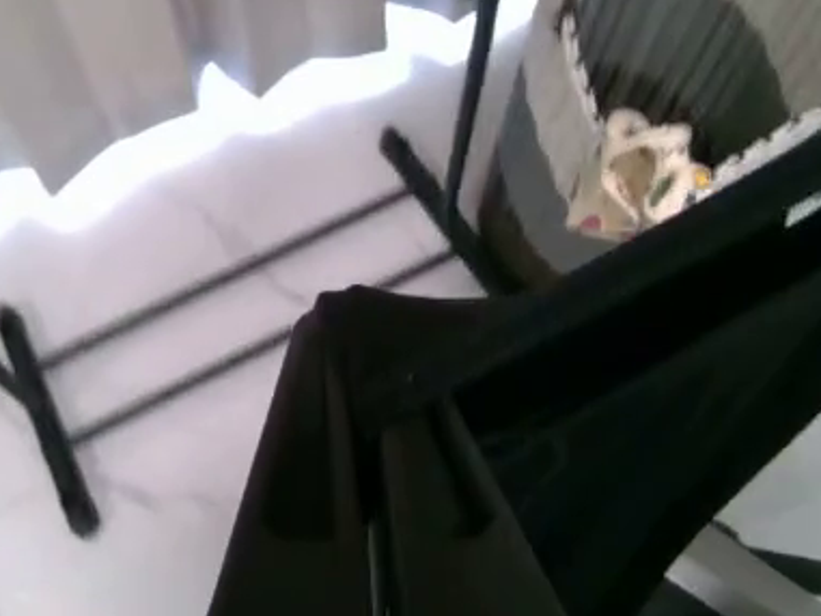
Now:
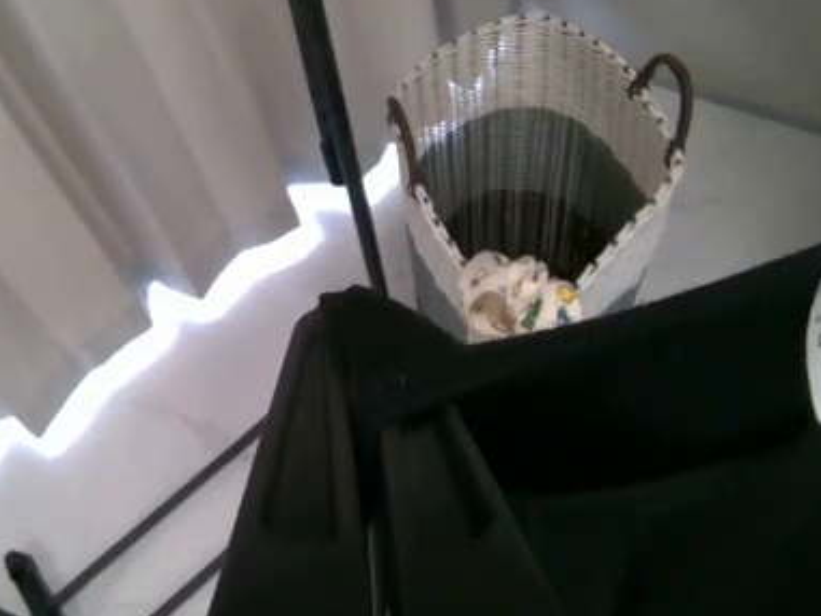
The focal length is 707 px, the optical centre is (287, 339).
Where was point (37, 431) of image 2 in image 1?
[52, 190]
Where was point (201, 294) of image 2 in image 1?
[260, 92]
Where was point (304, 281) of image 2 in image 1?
[375, 118]
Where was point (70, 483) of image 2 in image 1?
[77, 253]
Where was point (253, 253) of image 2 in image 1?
[327, 63]
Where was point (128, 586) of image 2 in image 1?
[118, 370]
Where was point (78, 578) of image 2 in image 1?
[67, 348]
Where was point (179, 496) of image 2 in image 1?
[190, 295]
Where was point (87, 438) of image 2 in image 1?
[104, 212]
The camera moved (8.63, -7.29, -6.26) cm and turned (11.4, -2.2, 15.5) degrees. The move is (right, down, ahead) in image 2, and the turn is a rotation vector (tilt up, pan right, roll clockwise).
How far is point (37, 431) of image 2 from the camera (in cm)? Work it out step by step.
In image 1: (52, 190)
Lens distortion: small
Corrected for the turn = (52, 190) rotated by (-11.4, 2.2, -15.5) degrees = (73, 395)
Disparity in x = 73 - 37 = 36 px
Pixels from centre = 73 - 287 = -214 px
Depth = (focal length × move right - pixels from centre × move ahead) / disparity = (707 × 8.63 - (-214) × (-6.26)) / 36 = (6101.41 - 1339.64) / 36 = 4761.77 / 36 = 132.3 cm
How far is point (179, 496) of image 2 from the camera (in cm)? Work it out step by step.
In image 1: (190, 295)
Lens distortion: small
Corrected for the turn = (190, 295) rotated by (-11.4, 2.2, -15.5) degrees = (227, 459)
Disparity in x = 227 - 179 = 48 px
Pixels from centre = 227 - 287 = -60 px
Depth = (focal length × move right - pixels from centre × move ahead) / disparity = (707 × 8.63 - (-60) × (-6.26)) / 48 = (6101.41 - 375.6) / 48 = 5725.81 / 48 = 119.3 cm
